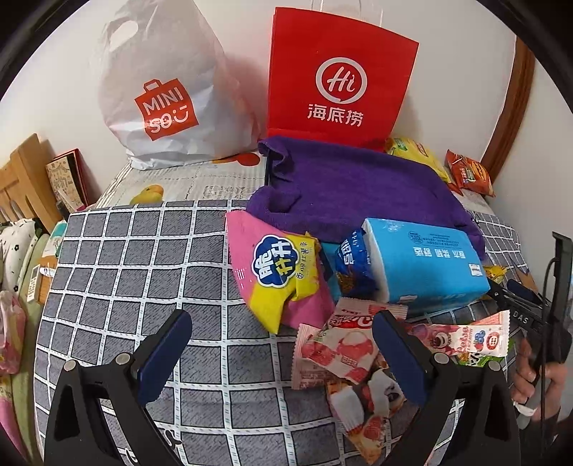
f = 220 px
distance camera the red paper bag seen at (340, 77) 0.258 m
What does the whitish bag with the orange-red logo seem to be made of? It seems to be made of thin, see-through plastic.
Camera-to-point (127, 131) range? 0.257 m
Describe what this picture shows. Brightly coloured wrapped packets lie in front of a blue container, a purple cloth, a red bag with a white logo and a whitish bag, with black gripper parts at the edges of the view.
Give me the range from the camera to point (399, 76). 0.235 m
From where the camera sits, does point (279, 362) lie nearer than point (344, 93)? Yes
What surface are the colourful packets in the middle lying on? A grey checked cloth with dark lines
